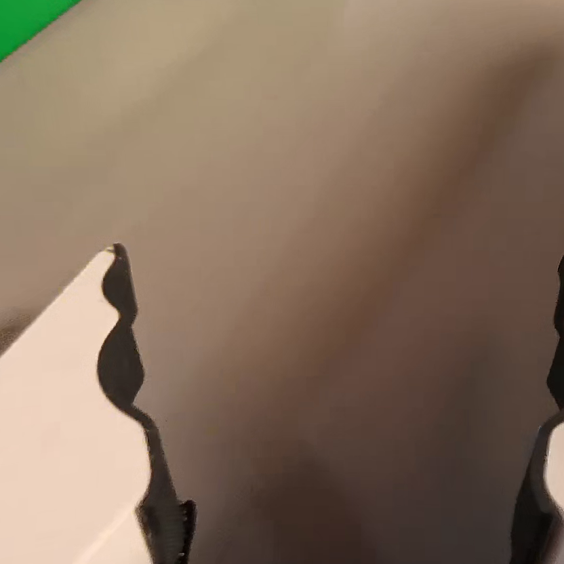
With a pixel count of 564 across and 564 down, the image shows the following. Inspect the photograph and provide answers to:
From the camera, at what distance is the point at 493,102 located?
0.206 meters

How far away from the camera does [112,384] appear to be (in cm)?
9.8

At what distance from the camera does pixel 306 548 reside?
0.144 meters

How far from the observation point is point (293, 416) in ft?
0.521

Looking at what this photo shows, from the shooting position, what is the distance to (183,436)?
0.516 ft

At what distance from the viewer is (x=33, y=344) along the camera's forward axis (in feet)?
0.331
